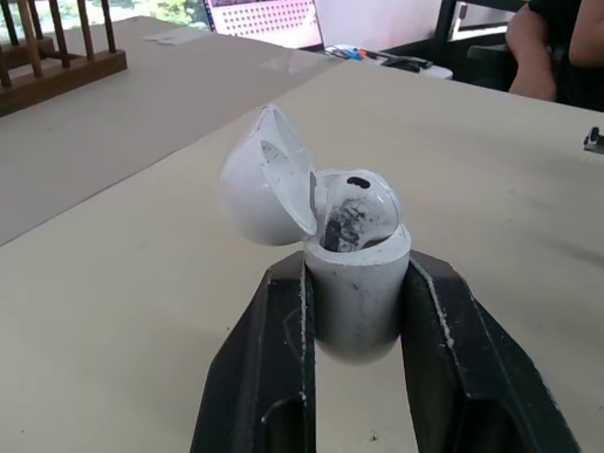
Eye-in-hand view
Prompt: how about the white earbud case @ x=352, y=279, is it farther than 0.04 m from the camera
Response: yes

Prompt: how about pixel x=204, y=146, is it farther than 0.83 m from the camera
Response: no

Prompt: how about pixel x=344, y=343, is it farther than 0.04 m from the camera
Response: yes

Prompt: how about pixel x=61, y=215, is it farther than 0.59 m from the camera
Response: no

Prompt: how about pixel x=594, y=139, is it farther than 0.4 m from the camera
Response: no

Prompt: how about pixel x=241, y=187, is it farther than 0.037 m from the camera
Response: yes

